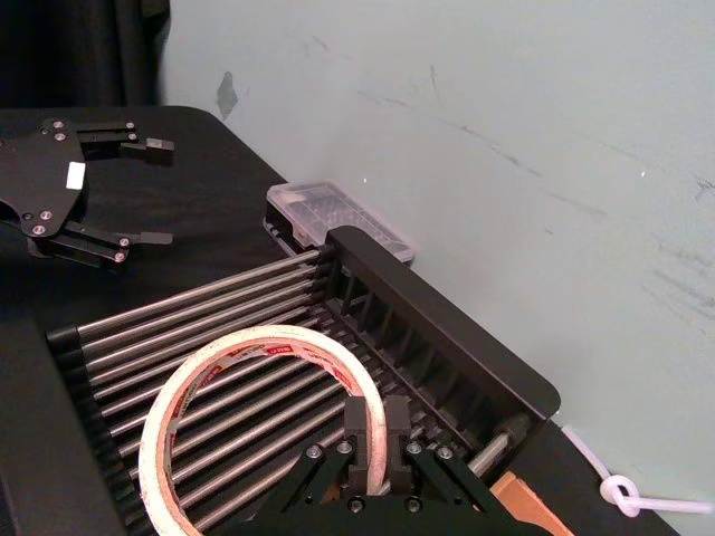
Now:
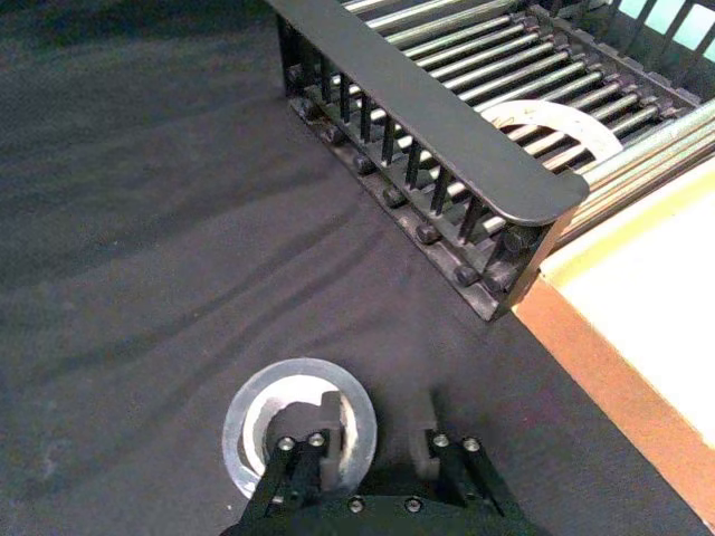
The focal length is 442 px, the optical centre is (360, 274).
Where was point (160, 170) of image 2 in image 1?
out of view
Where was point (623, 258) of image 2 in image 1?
out of view
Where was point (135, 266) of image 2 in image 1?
out of view
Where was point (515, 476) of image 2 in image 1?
out of view
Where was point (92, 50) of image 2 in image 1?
out of view
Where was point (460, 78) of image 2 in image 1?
[239, 393]
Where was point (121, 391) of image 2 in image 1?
out of view
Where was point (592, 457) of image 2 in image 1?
out of view
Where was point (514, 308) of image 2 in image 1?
out of view
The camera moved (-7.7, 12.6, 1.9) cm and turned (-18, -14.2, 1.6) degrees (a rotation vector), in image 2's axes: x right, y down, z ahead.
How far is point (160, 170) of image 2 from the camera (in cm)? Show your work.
Match in image 1: out of view, so can't triangulate
Estimated depth: about 28.1 cm
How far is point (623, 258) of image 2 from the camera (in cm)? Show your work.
Match in image 1: out of view, so can't triangulate
Estimated depth: about 24.6 cm
